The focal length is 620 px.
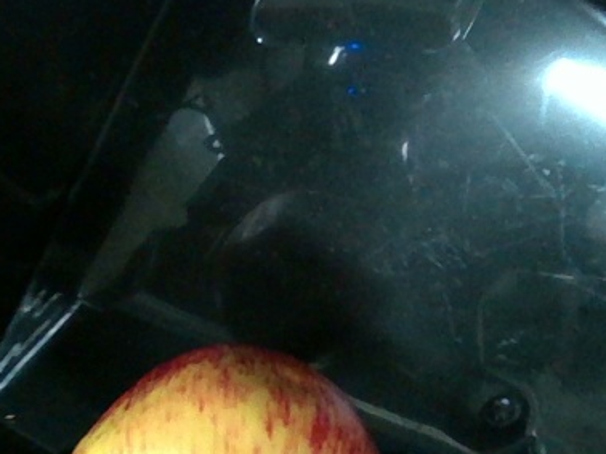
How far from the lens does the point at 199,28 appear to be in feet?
0.56

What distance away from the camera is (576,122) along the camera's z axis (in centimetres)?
16.8

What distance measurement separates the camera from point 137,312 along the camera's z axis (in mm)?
199

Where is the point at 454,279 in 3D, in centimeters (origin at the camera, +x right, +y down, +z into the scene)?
(4.4, 1.6, 18.5)

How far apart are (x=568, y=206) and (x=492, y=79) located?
0.135 ft

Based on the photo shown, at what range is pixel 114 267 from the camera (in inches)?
7.67

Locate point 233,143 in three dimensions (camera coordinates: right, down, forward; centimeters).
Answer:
(-2.0, -2.4, 17.8)

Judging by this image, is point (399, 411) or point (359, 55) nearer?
point (359, 55)

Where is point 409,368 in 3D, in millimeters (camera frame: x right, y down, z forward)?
(33, 44, 195)

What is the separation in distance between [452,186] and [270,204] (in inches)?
2.05

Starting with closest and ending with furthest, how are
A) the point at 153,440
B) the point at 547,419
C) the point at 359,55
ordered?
1. the point at 153,440
2. the point at 359,55
3. the point at 547,419

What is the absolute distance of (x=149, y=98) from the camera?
0.18 m

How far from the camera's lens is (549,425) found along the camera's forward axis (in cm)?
19.7

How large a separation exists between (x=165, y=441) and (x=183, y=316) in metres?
0.09

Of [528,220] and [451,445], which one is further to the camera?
[451,445]

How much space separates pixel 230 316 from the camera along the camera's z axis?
0.643ft

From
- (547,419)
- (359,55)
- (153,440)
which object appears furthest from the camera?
(547,419)

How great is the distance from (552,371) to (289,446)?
111mm

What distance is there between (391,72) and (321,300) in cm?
7.0

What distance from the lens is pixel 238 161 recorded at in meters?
0.18

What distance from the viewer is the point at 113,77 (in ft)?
0.55

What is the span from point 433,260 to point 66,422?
14.2 centimetres

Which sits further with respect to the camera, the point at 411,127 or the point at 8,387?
the point at 8,387
